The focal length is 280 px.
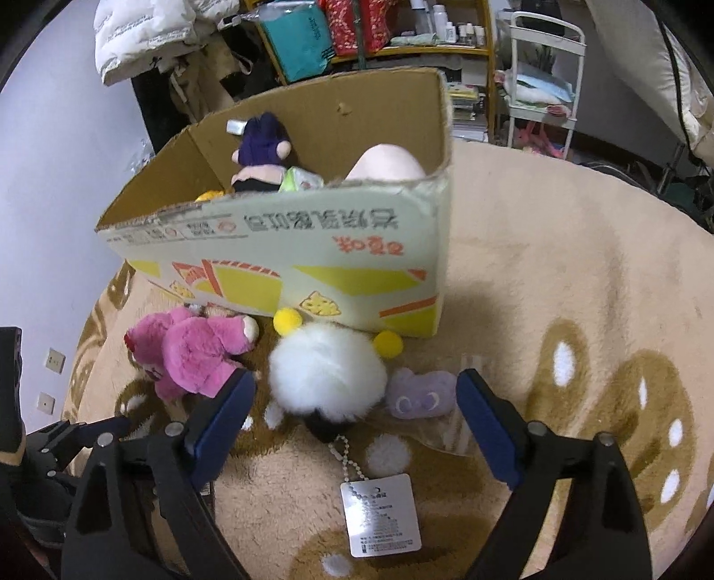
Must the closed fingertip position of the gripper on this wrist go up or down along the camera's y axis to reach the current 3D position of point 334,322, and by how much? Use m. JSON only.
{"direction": "up", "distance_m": 0.021}

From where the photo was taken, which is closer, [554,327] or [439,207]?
[439,207]

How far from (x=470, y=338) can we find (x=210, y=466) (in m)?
0.15

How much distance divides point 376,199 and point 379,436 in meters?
0.13

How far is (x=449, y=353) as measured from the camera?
156 mm

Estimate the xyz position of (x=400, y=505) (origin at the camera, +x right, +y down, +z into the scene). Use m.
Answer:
(0.025, 0.117, 0.120)

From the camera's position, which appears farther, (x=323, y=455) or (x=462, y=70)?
(x=462, y=70)

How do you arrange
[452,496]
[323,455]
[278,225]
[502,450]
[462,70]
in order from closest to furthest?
[502,450]
[278,225]
[452,496]
[323,455]
[462,70]

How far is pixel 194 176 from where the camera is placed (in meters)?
0.23

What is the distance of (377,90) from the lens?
6.11 inches

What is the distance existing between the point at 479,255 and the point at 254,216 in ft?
0.51

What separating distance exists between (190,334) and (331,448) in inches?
4.55

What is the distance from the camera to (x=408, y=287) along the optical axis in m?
0.11

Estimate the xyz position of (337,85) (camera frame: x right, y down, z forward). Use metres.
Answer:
(-0.014, -0.153, 0.157)

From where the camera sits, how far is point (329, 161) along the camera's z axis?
21.8 centimetres

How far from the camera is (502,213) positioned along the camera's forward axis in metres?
0.20

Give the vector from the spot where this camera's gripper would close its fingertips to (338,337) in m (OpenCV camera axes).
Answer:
(-0.010, -0.017, 0.003)

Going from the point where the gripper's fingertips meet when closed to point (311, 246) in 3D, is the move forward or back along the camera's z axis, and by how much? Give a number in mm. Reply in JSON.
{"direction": "back", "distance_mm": 28}

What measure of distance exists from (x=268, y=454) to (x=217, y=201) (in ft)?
0.49

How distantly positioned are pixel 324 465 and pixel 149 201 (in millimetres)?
252

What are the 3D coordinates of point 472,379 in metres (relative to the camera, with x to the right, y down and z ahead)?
(0.044, 0.031, 0.094)

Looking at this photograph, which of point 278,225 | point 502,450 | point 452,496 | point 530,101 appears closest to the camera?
point 502,450

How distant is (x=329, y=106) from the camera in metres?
0.17

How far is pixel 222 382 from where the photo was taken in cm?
15.6

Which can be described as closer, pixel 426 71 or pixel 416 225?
pixel 416 225

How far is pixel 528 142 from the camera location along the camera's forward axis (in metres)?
0.68

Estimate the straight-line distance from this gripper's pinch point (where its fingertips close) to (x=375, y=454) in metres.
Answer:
0.06
